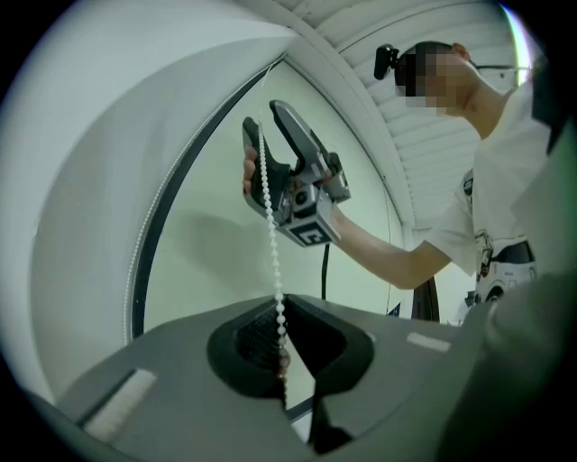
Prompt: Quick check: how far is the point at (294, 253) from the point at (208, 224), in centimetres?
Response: About 23.0 centimetres.

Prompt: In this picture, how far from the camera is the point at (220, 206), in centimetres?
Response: About 27.0 centimetres.

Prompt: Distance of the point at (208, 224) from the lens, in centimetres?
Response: About 25.0 centimetres.

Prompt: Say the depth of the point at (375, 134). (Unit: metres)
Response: About 1.080 metres.

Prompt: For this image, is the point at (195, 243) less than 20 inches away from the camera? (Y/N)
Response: Y.

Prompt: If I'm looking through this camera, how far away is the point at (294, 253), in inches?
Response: About 14.8 inches.

